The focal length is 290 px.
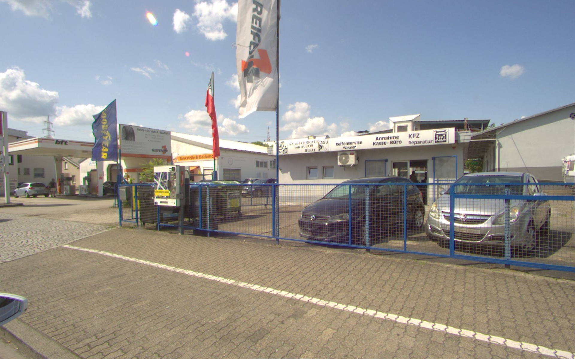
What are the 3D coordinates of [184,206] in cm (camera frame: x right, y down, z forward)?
(-274, 55, 781)

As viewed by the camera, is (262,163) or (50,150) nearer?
(50,150)

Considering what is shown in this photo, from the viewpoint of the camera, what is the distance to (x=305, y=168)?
1650 centimetres

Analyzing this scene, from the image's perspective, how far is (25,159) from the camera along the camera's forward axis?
47214 mm

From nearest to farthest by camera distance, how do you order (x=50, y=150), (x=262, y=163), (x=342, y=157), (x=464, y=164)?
(x=464, y=164) → (x=342, y=157) → (x=50, y=150) → (x=262, y=163)

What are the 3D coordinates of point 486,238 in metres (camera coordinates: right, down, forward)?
(3.40, 0.88, 5.02)

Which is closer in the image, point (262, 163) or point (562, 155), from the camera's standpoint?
point (562, 155)

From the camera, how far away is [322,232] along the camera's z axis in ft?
19.0

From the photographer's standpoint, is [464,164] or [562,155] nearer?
[464,164]

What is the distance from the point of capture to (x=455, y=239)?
4560 millimetres

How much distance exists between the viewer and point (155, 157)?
34.4 ft

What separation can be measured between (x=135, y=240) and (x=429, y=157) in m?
12.0

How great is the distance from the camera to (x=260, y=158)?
36109mm

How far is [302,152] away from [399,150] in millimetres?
4875

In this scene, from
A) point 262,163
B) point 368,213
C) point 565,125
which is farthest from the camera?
point 262,163

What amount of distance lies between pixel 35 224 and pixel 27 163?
1990 inches

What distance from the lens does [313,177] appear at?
1637cm

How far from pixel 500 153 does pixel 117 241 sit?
32.0 m

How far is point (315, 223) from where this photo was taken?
6010 mm

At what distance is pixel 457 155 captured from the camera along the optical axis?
499 inches

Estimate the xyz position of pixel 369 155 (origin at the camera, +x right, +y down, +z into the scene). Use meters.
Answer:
(4.04, -1.41, 14.64)

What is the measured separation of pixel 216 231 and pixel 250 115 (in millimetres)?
2857

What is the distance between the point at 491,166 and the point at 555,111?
1281cm
